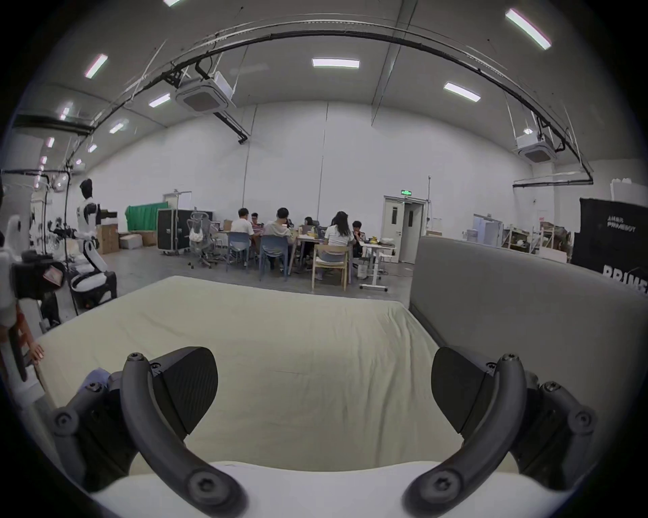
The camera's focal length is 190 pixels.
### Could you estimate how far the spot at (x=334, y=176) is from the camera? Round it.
5.7 m

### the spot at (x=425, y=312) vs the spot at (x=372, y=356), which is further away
the spot at (x=425, y=312)

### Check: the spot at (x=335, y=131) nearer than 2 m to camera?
no

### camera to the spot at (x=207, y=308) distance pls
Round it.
1.0 m

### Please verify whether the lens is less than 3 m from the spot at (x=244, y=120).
no

